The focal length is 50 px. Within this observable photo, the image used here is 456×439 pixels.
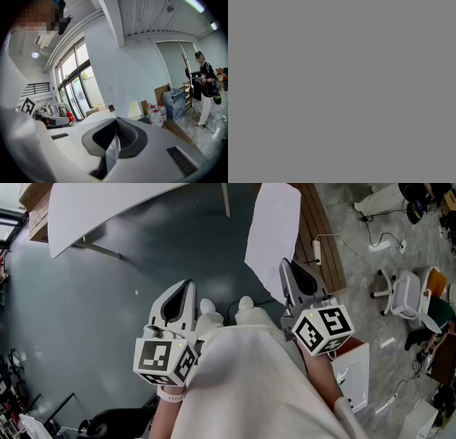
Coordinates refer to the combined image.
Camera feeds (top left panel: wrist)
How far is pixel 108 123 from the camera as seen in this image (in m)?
0.092

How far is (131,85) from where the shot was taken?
5.225 ft

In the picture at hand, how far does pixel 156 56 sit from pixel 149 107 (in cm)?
162.4

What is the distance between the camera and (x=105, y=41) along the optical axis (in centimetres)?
158.9

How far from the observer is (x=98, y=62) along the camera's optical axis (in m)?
1.729

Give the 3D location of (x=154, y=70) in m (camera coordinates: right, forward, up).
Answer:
(1.224, 1.388, 0.616)

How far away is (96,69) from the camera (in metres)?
1.778

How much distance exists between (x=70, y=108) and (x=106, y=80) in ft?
9.673

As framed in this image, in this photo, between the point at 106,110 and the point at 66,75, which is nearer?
the point at 106,110

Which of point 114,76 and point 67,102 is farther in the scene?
point 67,102

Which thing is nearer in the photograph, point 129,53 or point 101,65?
point 129,53

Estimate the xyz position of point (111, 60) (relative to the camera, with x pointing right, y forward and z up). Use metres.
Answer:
(-0.142, 1.632, 0.970)

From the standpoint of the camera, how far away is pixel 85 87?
2.337 meters

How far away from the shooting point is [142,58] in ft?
4.671

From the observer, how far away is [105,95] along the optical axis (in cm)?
180.8

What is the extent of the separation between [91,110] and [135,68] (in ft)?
6.933

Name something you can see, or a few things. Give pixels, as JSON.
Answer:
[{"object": "person", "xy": [204, 93]}, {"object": "sheet", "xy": [122, 101]}]

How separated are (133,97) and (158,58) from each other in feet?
5.022
